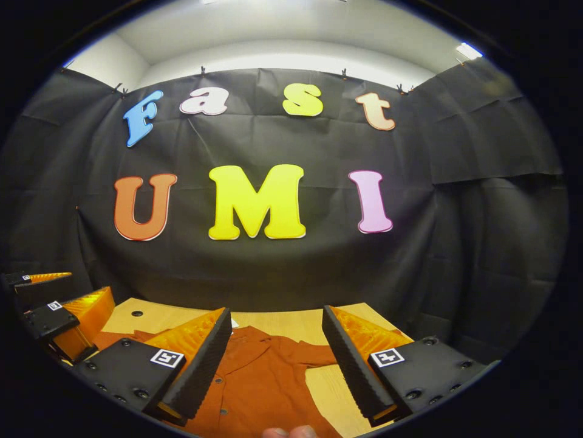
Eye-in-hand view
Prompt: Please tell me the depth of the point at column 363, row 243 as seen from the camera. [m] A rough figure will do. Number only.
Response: 0.77

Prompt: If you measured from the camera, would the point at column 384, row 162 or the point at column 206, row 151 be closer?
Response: point at column 206, row 151

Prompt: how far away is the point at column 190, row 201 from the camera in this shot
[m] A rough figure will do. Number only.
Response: 0.67

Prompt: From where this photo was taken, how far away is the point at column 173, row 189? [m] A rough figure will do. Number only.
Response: 0.66

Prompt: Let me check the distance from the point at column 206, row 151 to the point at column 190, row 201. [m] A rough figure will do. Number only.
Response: 0.24

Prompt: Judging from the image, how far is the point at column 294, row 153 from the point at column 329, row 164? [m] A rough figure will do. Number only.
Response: 0.15

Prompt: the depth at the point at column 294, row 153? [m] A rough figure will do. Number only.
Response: 0.76

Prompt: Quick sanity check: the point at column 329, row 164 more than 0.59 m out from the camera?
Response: yes

